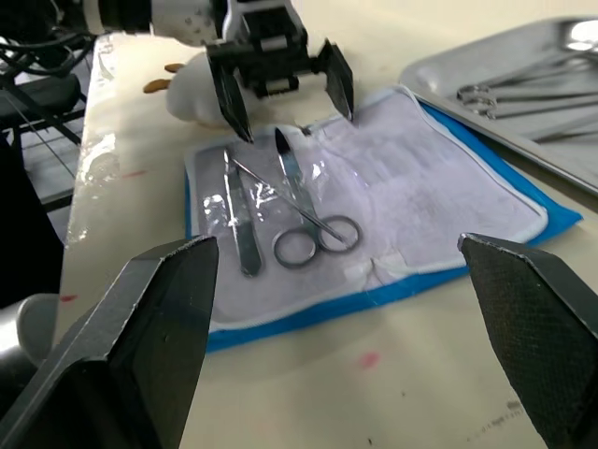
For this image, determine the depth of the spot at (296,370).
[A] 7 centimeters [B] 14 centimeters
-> [B]
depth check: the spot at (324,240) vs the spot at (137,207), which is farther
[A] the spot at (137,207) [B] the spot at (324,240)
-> [A]
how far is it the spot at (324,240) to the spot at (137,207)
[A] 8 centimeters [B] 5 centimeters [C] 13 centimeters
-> [C]
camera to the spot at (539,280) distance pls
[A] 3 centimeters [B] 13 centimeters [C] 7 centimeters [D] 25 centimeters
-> [C]
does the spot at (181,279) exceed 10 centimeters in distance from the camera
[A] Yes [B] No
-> [B]
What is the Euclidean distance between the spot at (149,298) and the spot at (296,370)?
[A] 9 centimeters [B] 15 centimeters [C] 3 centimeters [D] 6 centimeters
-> [A]
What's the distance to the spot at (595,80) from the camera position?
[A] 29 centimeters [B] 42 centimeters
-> [A]
